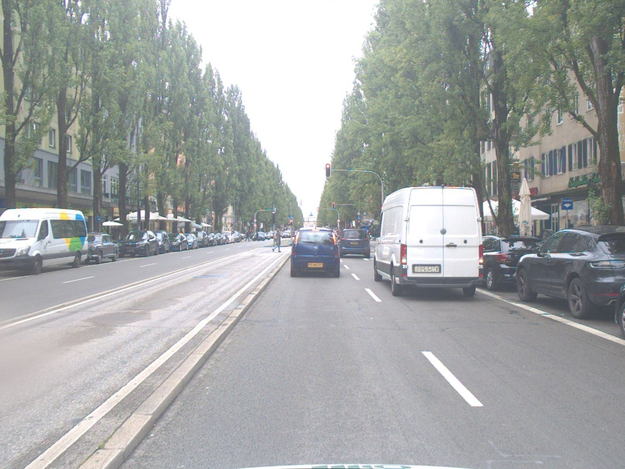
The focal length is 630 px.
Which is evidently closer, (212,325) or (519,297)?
(212,325)

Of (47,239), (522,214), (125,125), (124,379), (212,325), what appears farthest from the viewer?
(125,125)

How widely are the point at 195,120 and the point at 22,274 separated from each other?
5242 centimetres

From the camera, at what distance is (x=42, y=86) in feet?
114

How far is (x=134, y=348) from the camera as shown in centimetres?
769

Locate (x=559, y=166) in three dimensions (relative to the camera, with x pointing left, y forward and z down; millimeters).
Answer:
(-16758, 42249, -4360)

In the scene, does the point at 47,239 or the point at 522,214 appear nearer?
the point at 47,239

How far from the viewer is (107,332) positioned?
28.9 feet

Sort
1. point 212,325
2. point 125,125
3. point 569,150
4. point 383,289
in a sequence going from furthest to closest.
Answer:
point 125,125, point 569,150, point 383,289, point 212,325

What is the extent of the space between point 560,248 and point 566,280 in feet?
2.19

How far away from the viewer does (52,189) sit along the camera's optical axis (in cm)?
4924

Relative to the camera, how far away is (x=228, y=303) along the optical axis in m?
12.4

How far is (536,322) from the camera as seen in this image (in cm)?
1078

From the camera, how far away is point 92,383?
6007 mm

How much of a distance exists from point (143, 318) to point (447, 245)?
710 cm

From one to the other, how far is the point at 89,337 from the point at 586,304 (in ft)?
27.3

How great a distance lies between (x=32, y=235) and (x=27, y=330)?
17518mm

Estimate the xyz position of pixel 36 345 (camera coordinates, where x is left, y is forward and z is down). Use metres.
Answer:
(3.44, 7.96, 1.31)

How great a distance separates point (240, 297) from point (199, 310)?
88.7 inches

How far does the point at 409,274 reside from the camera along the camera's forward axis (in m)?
14.1

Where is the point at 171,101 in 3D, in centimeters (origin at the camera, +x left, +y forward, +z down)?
(1563, 7038, -1404)

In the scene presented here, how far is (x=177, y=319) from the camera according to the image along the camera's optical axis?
1020cm

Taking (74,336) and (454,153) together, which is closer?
(74,336)
